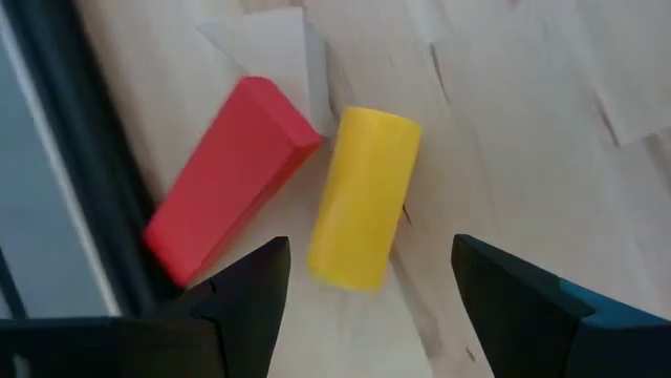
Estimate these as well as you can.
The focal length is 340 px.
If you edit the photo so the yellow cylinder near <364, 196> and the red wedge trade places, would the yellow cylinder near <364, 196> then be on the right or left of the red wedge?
left
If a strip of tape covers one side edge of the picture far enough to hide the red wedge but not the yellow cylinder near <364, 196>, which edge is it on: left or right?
left
